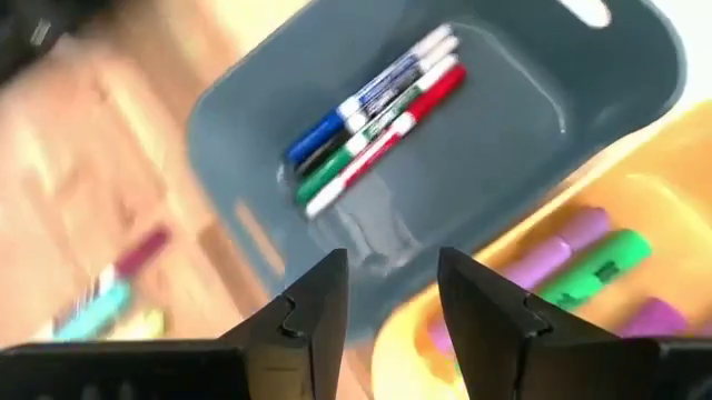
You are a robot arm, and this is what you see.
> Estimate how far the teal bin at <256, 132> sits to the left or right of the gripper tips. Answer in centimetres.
Left: 7.3 centimetres
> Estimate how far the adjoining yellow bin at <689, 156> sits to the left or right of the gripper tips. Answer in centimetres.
Right: 15.7 centimetres
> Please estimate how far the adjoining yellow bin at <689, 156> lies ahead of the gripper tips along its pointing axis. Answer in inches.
3.3 inches
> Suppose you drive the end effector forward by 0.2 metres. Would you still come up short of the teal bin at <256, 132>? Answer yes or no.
No
